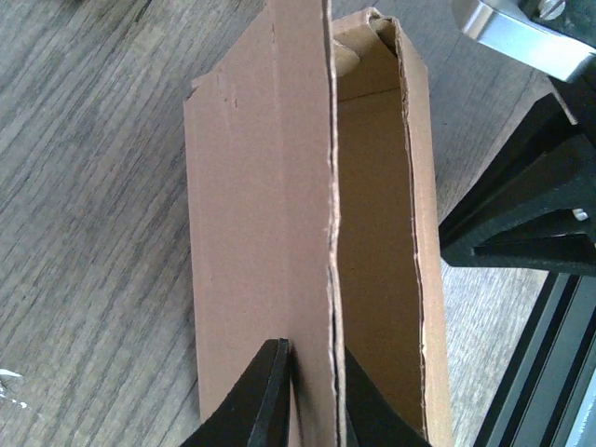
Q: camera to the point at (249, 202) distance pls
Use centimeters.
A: Approximately 11.6 cm
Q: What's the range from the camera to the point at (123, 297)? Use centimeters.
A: Approximately 18.8 cm
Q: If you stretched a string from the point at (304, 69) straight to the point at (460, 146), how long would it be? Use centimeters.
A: Approximately 18.0 cm
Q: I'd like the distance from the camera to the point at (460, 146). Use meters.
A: Approximately 0.235 m
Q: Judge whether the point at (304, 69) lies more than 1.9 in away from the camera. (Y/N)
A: Y
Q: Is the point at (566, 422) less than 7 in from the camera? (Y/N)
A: N
